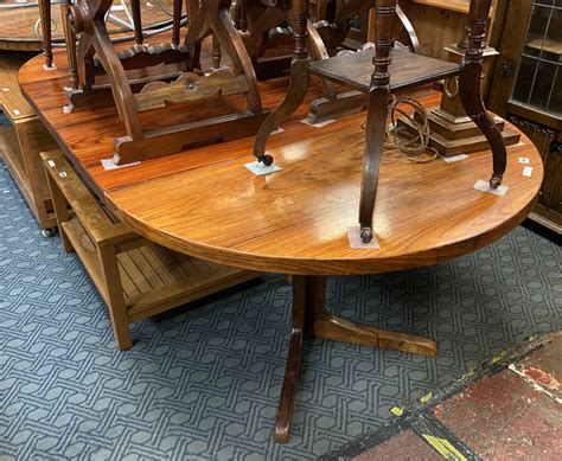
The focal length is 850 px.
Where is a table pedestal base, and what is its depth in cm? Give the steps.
Pixel: (333, 331)
Opposite edges: (285, 369), (426, 338)
Size in pixels = √((426 - 285)² + (369 - 338)²) = 144 px
Physical size ≈ 42.3 cm
Depth = focal length · physical size / size in pixels = 850 · 42.3 / 144 = 249.7 cm
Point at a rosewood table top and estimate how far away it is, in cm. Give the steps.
Pixel: (293, 206)
Opposite edges: (26, 96), (503, 235)
Size in pixels = √((503 - 26)² + (235 - 96)²) = 497 px
Physical size ≈ 116.9 cm
Depth = focal length · physical size / size in pixels = 850 · 116.9 / 497 = 199.9 cm
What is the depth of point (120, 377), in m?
2.43
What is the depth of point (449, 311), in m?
2.69
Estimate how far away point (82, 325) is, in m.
2.62
